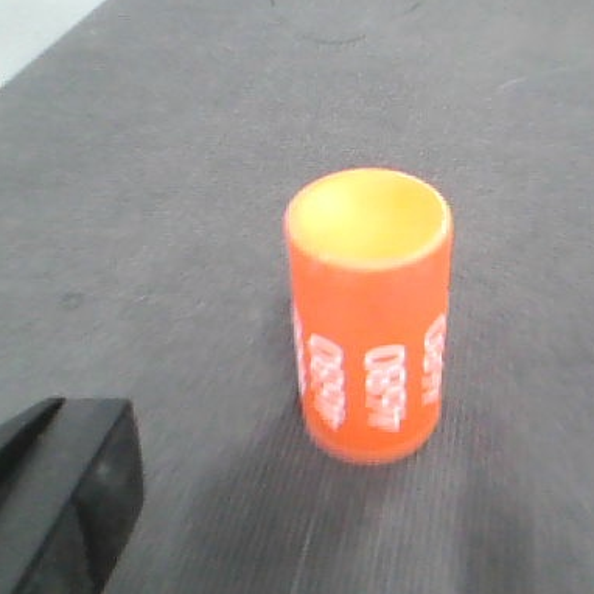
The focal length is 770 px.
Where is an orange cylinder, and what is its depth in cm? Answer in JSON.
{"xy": [370, 230], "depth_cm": 18.9}
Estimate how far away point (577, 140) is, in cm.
37.9
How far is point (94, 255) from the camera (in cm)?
29.4
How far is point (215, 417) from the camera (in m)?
0.236
